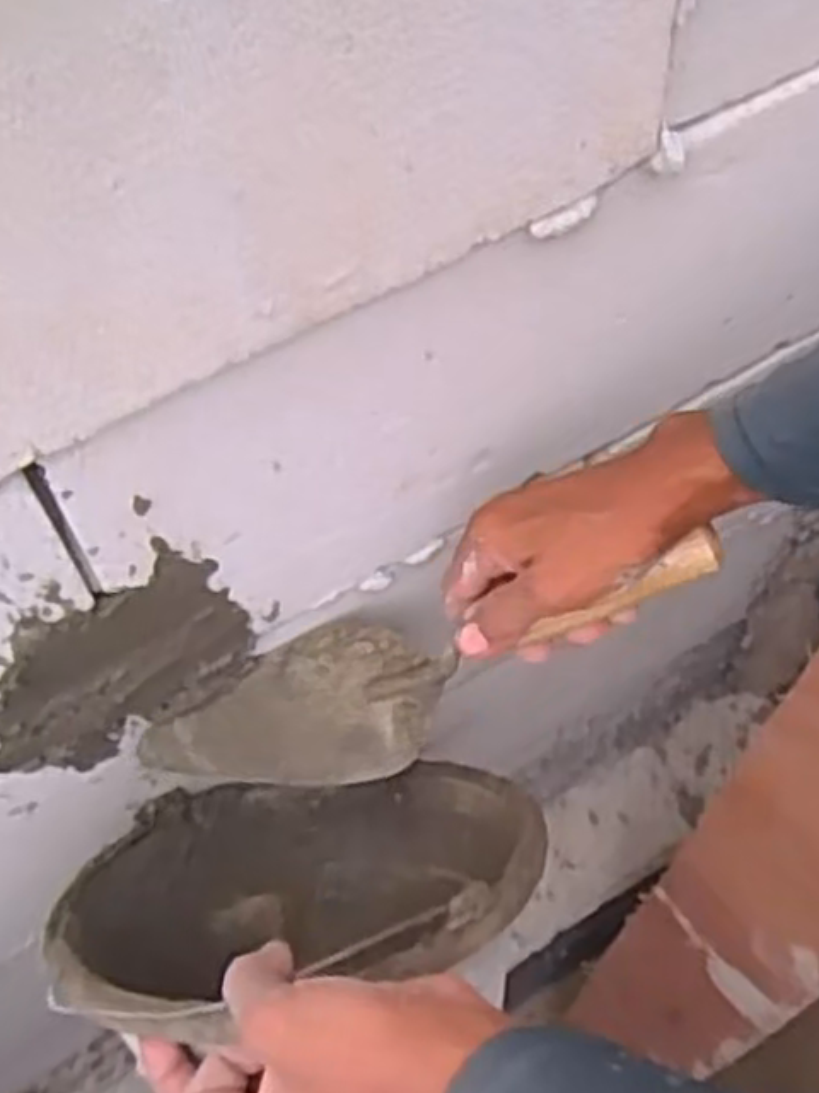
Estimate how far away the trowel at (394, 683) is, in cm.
60.1
